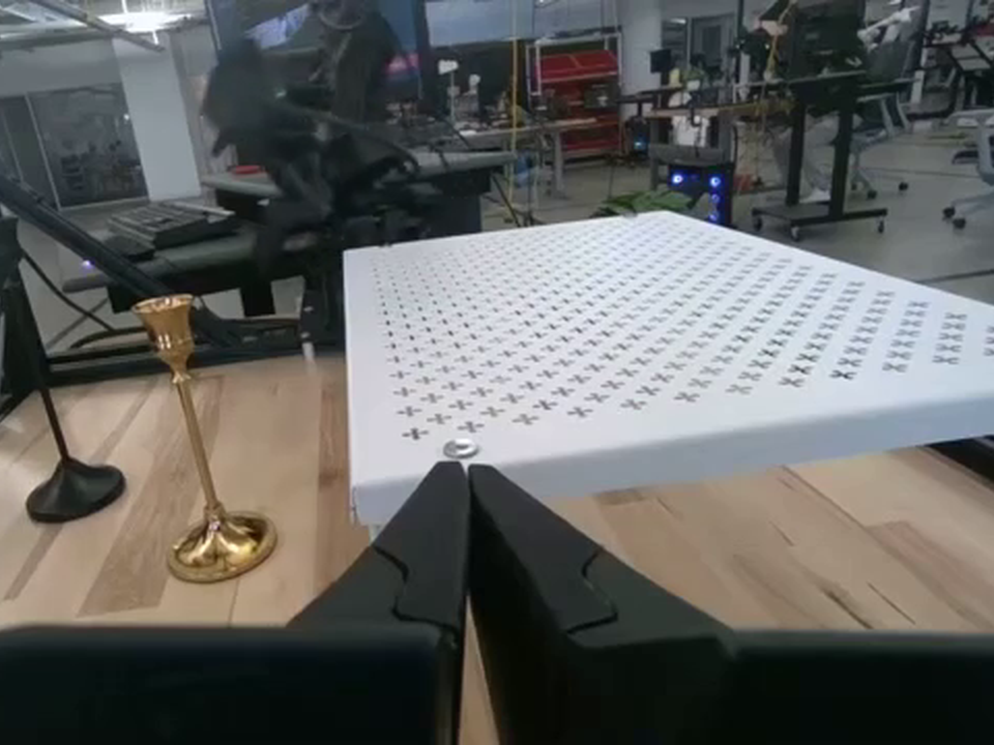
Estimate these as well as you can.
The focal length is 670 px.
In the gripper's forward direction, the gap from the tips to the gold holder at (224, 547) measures 0.253 m.
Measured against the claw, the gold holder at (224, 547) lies left.
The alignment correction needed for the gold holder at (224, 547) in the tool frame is 0.122 m to the left and 0.187 m down.
